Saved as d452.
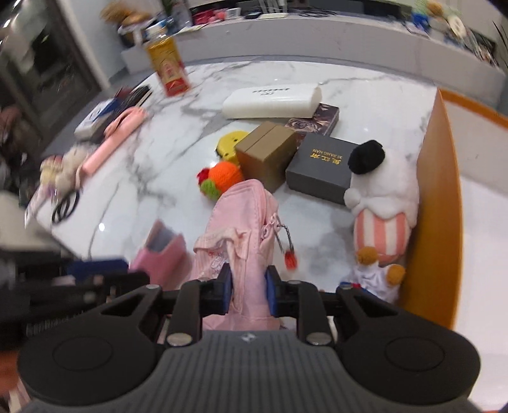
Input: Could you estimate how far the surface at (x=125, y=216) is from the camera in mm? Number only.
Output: 268
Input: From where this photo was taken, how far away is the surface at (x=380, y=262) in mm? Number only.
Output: 171
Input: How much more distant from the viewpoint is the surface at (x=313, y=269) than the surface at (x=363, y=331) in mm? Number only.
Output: 159
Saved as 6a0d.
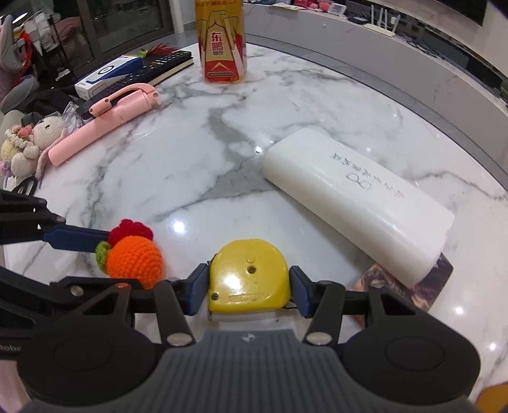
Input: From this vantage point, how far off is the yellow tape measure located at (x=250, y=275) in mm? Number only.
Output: 127
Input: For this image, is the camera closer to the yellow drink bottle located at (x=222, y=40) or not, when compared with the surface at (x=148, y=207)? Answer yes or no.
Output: no
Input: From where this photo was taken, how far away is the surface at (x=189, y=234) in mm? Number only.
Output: 188
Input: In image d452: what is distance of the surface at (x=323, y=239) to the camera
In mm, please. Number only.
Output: 234
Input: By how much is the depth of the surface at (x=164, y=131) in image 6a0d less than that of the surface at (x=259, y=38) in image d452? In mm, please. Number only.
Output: 955
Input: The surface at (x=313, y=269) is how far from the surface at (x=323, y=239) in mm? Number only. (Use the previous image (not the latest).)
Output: 36
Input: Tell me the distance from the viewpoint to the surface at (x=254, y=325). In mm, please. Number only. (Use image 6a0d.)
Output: 136
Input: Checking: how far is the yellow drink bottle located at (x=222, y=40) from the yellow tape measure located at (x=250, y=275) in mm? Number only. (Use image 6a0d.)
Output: 315
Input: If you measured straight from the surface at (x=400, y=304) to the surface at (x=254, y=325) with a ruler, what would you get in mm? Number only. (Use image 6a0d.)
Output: 91
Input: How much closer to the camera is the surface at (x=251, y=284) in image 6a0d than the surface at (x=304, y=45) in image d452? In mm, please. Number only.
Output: 1100
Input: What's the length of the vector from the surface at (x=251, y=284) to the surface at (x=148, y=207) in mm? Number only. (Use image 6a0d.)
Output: 128
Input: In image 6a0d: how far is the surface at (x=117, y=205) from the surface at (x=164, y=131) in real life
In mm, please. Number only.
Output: 112
